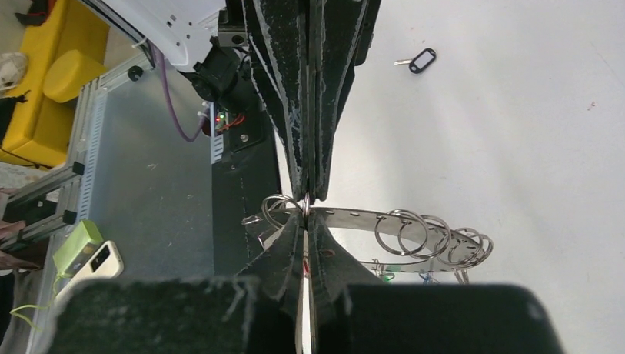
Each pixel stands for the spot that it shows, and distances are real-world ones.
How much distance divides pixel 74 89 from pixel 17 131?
1.352ft

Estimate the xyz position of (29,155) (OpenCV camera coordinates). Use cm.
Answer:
(-175.6, -13.6, 202.3)

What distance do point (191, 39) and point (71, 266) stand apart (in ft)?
1.634

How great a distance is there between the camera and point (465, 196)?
1.333 ft

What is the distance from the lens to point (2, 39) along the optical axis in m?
2.334

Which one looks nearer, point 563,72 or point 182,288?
point 182,288

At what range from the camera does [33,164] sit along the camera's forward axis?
82.36 inches

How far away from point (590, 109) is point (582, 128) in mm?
25

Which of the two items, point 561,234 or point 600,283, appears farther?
point 561,234

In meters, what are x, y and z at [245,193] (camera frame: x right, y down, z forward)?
(-0.110, 0.027, 0.546)

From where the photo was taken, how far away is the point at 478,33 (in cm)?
48.3

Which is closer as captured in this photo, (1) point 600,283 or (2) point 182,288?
(2) point 182,288

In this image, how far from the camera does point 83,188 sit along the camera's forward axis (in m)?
0.746

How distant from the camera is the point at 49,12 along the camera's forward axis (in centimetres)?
243.6

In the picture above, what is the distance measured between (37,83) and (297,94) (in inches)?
104.98

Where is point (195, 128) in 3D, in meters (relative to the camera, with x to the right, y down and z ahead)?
(-0.234, -0.096, 0.661)

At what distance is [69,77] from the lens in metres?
1.981

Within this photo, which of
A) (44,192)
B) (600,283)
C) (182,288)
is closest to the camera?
(182,288)

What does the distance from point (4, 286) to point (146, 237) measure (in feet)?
1.791

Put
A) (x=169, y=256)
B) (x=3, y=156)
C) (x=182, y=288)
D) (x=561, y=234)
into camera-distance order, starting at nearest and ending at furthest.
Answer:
(x=182, y=288), (x=561, y=234), (x=169, y=256), (x=3, y=156)

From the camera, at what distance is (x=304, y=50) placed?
0.122 metres

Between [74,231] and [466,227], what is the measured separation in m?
0.720

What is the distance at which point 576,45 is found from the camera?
0.419m
